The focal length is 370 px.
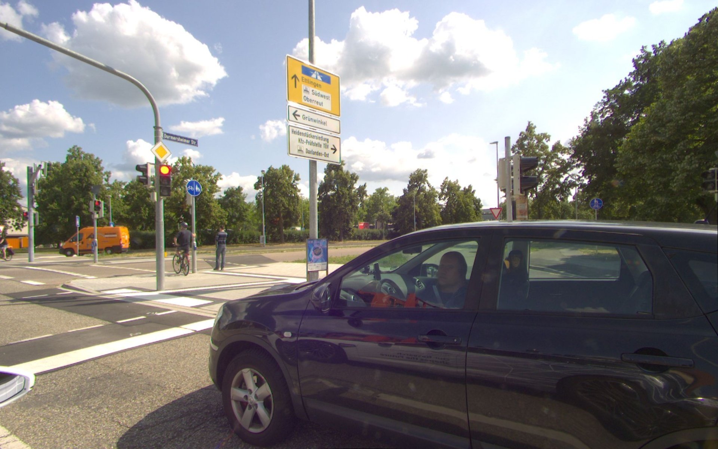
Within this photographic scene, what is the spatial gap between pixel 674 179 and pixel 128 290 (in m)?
22.4

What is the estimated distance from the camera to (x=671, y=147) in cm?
1789

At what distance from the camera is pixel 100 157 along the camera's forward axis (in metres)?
50.7

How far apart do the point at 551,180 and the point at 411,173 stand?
3392cm

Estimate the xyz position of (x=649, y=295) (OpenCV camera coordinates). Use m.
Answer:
(1.89, 0.40, 2.40)

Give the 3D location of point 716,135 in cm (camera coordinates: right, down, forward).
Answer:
(1482, -383, 1524)

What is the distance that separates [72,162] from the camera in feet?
154

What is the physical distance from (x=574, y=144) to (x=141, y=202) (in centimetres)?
5099

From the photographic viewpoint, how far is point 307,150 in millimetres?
10019

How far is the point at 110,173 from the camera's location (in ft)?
171

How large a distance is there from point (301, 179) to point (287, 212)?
4705mm

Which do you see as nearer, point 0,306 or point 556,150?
point 0,306

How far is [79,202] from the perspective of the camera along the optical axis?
46.5 m

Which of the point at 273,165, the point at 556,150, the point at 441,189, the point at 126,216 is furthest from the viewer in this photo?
the point at 441,189

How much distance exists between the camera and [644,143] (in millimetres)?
18026

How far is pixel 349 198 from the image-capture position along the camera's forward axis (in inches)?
2069

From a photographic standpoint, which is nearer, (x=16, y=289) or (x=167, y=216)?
(x=16, y=289)

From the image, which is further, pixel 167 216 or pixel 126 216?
pixel 126 216

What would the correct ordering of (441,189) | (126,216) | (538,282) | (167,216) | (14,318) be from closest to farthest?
(538,282) < (14,318) < (167,216) < (126,216) < (441,189)

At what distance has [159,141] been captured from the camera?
9.67m

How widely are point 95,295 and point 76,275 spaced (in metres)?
5.71

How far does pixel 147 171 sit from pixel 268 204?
37680 millimetres

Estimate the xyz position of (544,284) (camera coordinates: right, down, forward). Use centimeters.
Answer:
(153, 42, 303)
